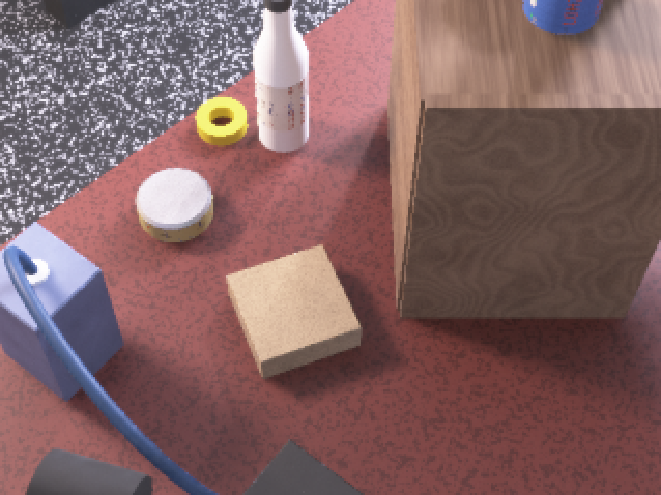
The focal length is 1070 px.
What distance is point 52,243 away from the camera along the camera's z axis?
3.368ft

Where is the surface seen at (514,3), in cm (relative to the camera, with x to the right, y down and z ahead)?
(16.3, -21.6, 94.0)

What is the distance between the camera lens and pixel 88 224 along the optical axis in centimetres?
122.0

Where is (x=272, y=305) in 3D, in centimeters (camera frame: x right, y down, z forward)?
(-6.0, 6.0, 111.9)

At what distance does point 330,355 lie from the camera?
112.9 cm

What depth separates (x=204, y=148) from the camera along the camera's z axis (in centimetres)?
128.3

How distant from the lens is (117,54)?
2.562 m

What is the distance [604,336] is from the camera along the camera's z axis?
1.146 metres

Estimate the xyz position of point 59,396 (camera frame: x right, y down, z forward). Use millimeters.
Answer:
(-276, 151, 1099)

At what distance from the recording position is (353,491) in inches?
39.91

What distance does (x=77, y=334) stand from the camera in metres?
1.041

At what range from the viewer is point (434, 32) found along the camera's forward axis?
920mm

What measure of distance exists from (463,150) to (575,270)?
0.232 meters
